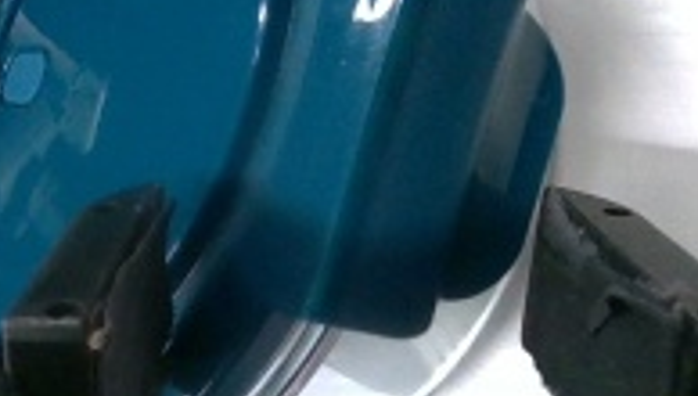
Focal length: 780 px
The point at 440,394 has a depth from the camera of 15.5 inches.
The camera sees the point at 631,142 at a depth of 13.5 inches.
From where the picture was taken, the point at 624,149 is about 13.6 inches away.
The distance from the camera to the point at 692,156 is 12.7 inches.
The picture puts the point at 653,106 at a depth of 13.4 inches.
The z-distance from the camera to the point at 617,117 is 13.8 inches.
